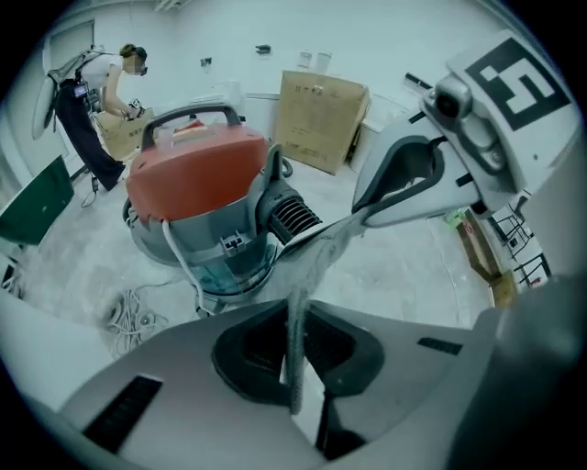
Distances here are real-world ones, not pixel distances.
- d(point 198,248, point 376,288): 63.9 cm
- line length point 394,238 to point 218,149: 92.6 cm
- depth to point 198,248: 15.8 cm
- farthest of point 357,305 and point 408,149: point 357,305
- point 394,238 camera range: 72.1 cm
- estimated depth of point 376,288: 51.5 cm
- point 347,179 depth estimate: 104.1 cm
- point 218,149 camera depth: 11.2 cm
